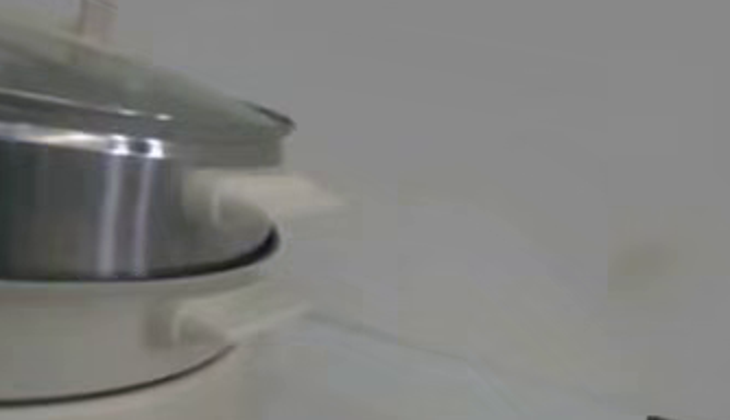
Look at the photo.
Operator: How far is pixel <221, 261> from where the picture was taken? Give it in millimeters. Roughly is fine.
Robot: 379 mm
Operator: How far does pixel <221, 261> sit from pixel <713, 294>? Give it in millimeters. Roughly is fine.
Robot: 487 mm
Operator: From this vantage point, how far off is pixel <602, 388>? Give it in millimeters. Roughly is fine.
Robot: 687 mm
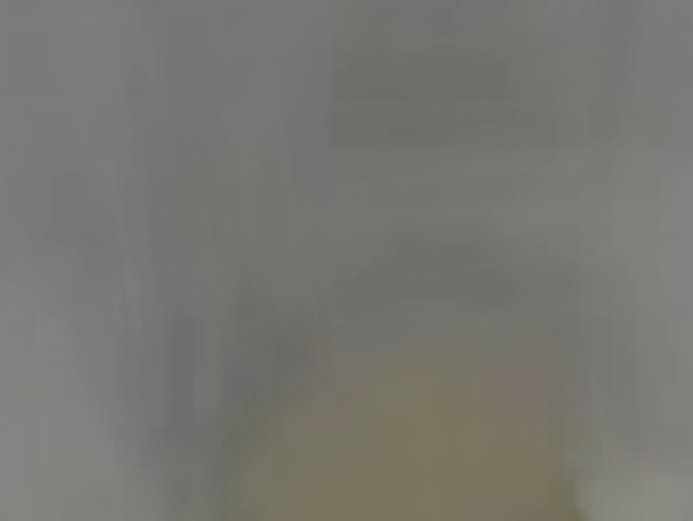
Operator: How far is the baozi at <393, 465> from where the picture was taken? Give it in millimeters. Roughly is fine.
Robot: 237 mm
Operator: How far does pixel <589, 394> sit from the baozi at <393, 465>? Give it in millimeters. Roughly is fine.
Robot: 48 mm
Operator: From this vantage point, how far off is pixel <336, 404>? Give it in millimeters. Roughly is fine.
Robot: 235 mm
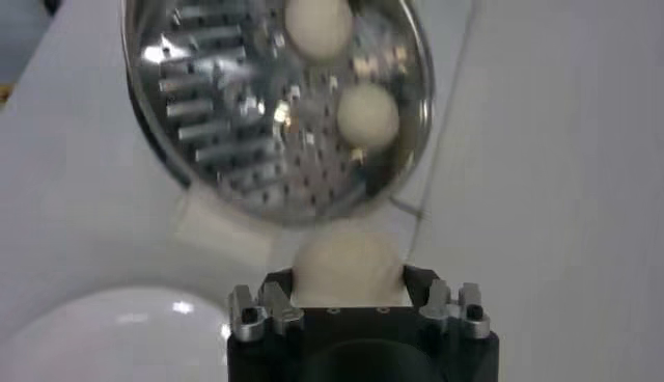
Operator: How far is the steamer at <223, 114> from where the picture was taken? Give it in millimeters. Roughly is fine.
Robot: 350 mm
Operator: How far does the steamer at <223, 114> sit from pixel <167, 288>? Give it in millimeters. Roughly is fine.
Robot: 235 mm
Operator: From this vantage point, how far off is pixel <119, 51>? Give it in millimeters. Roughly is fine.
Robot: 441 mm
